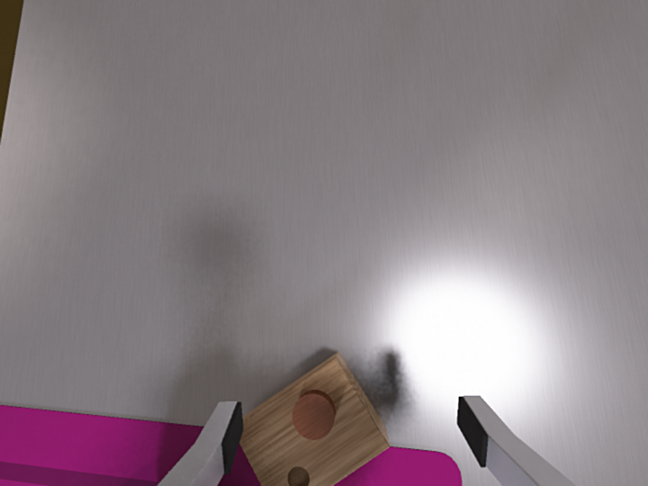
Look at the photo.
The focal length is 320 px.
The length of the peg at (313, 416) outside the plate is 0.9 cm.
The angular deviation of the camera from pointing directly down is 12 degrees.
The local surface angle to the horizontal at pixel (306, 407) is 0 degrees.
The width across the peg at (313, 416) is 2.5 cm.
